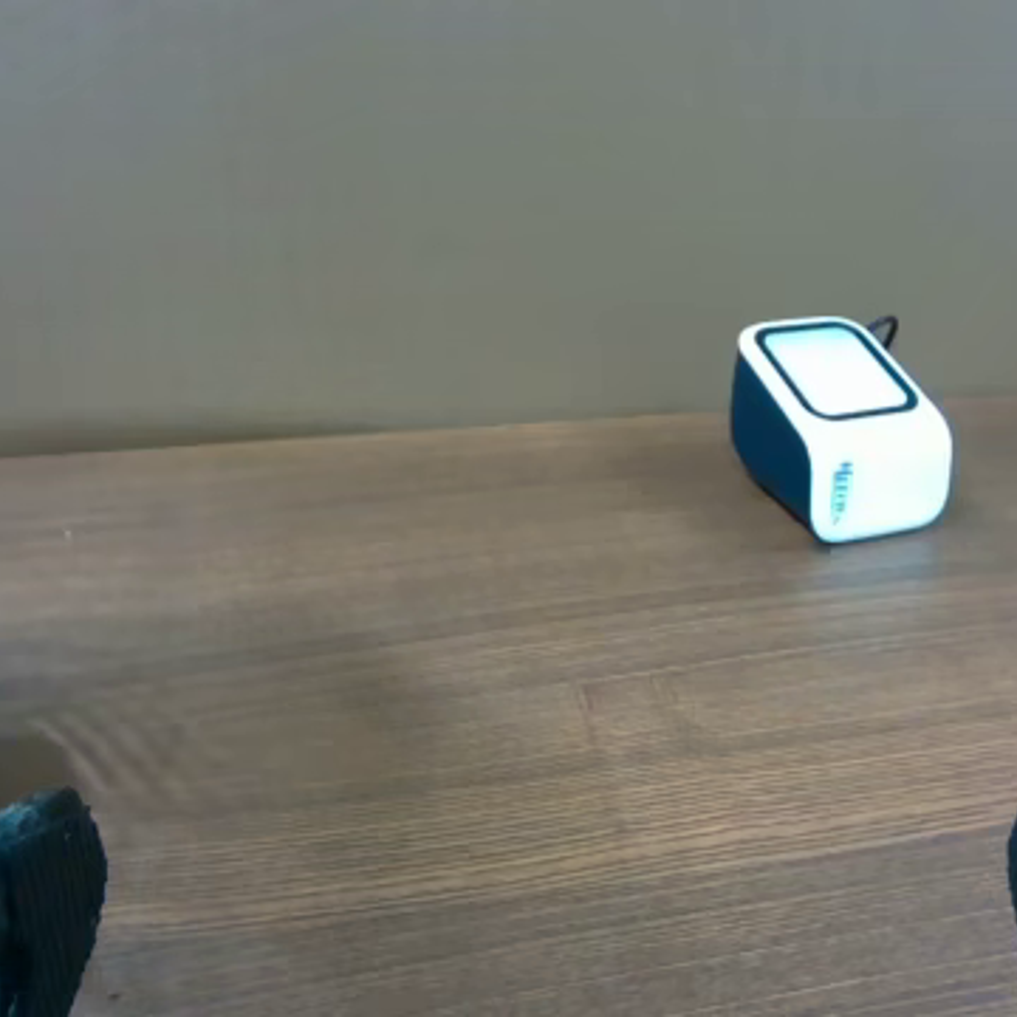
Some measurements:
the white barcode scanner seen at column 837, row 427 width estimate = 4.7 in
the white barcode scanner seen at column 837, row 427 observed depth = 18.7 in
